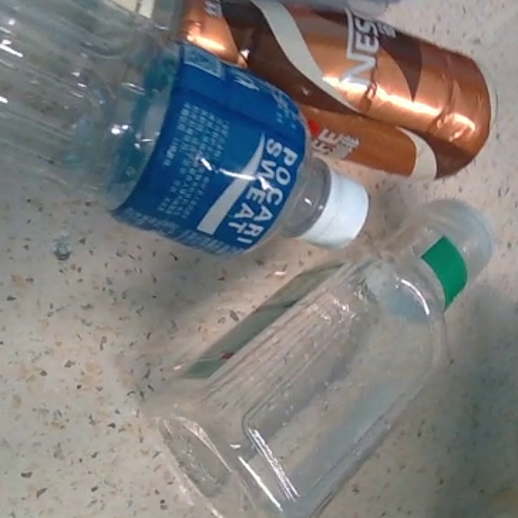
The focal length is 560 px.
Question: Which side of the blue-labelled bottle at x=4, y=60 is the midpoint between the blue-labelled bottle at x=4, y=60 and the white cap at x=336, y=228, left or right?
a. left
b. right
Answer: b

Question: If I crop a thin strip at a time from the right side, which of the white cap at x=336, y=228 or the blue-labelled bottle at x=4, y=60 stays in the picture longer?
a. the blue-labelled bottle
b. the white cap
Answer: a

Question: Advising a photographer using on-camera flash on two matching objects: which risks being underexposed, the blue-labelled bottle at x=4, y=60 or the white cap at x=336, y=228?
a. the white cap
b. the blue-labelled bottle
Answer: a

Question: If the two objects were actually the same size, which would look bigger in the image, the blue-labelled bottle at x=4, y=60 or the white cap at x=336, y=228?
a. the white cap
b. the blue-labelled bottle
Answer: b

